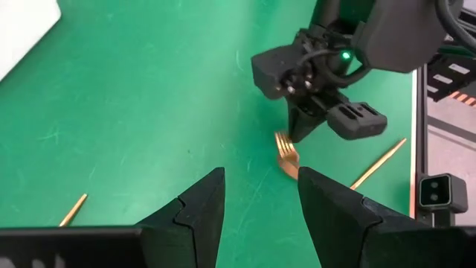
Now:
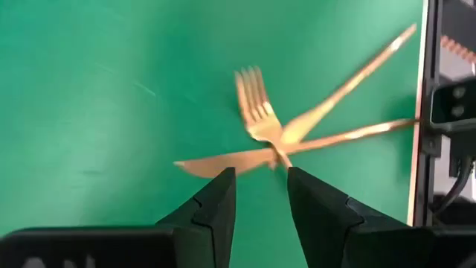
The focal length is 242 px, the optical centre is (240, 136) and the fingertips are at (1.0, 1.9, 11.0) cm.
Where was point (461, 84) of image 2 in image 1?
[435, 180]
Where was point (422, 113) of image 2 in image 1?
[416, 195]
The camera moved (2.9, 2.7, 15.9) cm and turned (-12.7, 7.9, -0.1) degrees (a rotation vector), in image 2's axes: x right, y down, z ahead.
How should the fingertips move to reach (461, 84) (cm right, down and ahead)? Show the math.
Match in image 1: (435, 180)
Lens distortion: small
Corrected for the turn = (435, 180) rotated by (12.7, -7.9, 0.1) degrees = (383, 125)
Disparity in x = 383 - 461 = -78 px
Pixels from centre = 383 - 240 = 143 px
Depth = (focal length · move right - pixels from centre · move ahead) / disparity = (242 · 2.9 - 143 · 15.9) / (-78) = (701.8 - 2273.7) / (-78) = -1571.9 / (-78) = 20.2 cm
Right of the camera ≈ 18.7 cm
Down from the camera ≈ -4.4 cm
Offset = (right, down, depth) - fingertips = (18.7, -4.4, 20.2) - (1.0, 1.9, 11.0) = (17.7, -6.3, 9.2) cm
Between the fingers? no
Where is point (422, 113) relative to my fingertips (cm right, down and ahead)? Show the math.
Match in image 1: (416, 195)
Lens distortion: small
Corrected for the turn = (416, 195) rotated by (12.7, -7.9, 0.1) degrees = (365, 138)
Disparity in x = 365 - 422 = -57 px
Pixels from centre = 365 - 240 = 125 px
Depth = (focal length · move right - pixels from centre · move ahead) / disparity = (242 · 2.9 - 125 · 15.9) / (-57) = (701.8 - 1987.5) / (-57) = -1285.7 / (-57) = 22.6 cm
Right of the camera ≈ 17.3 cm
Down from the camera ≈ -2.2 cm
Offset = (right, down, depth) - fingertips = (17.3, -2.2, 22.6) - (1.0, 1.9, 11.0) = (16.3, -4.1, 11.6) cm
Between the fingers? no
